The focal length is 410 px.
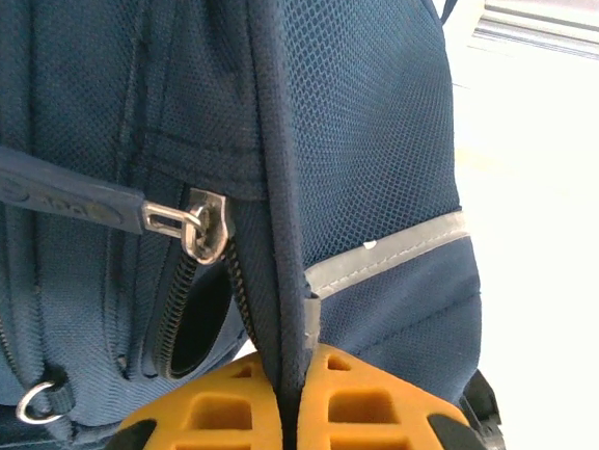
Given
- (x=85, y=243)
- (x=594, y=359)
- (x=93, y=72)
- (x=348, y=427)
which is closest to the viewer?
(x=348, y=427)

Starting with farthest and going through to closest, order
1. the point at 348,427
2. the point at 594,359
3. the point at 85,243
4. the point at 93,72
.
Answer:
the point at 594,359
the point at 85,243
the point at 93,72
the point at 348,427

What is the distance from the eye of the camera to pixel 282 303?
7.4cm

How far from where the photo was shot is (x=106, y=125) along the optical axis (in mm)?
86

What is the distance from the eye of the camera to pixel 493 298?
71.9 cm

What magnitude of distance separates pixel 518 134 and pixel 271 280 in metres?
0.769

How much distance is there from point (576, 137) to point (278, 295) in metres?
0.781

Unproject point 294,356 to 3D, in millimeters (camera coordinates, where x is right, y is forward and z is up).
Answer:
(-1, 76, -24)

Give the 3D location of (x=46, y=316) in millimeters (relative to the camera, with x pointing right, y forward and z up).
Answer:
(-72, 112, -26)

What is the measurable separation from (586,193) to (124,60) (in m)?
0.779

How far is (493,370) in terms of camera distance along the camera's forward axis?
2.343 ft

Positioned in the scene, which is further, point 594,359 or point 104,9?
point 594,359

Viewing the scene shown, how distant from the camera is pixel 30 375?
0.389ft

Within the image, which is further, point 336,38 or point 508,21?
point 508,21

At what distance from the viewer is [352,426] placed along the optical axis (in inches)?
2.41

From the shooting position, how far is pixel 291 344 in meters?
0.075

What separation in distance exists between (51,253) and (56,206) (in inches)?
1.08

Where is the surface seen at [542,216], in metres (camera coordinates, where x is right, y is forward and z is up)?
(0.411, 0.697, 0.014)

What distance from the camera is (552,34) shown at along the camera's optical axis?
701 mm

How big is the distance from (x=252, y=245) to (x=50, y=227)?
0.062 meters

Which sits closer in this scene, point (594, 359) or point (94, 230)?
point (94, 230)

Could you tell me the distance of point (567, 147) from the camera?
687 mm
